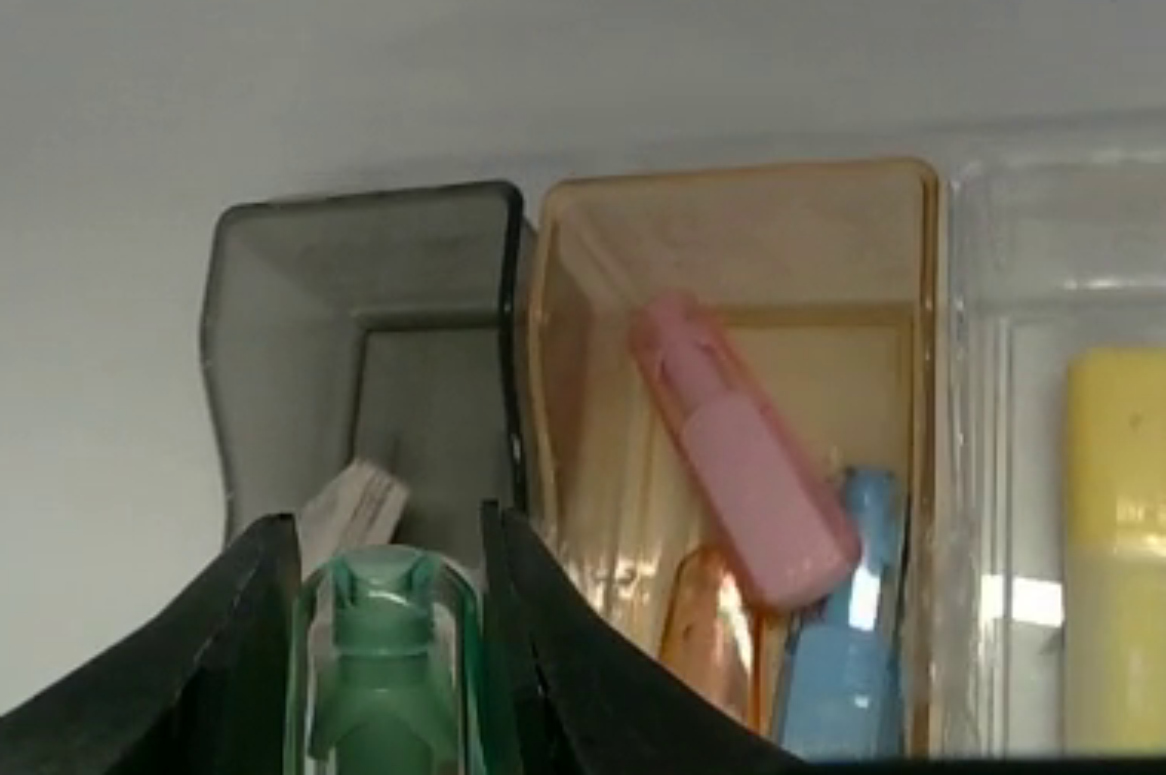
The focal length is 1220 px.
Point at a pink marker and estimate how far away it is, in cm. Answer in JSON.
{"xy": [779, 518], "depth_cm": 26.4}
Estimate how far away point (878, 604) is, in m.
0.258
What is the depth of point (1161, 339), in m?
0.262
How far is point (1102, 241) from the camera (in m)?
0.275
